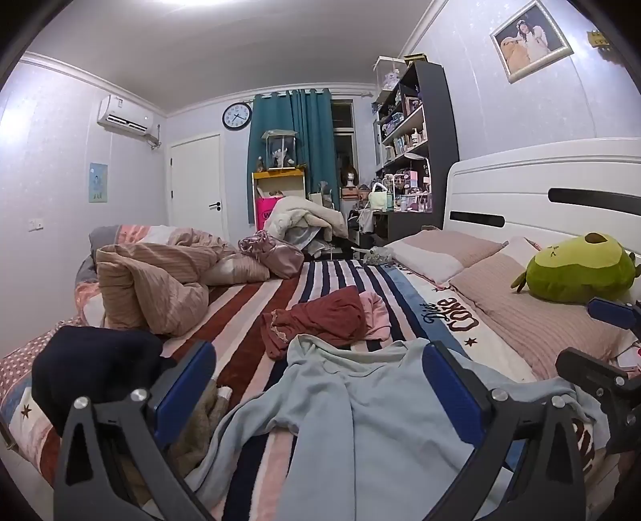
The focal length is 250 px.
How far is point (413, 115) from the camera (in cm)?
151.6
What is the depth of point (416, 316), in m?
0.693
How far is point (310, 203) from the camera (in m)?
1.947
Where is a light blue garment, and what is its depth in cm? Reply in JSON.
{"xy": [379, 451], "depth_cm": 26.0}
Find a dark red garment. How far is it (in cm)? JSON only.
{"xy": [335, 317], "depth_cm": 59.9}
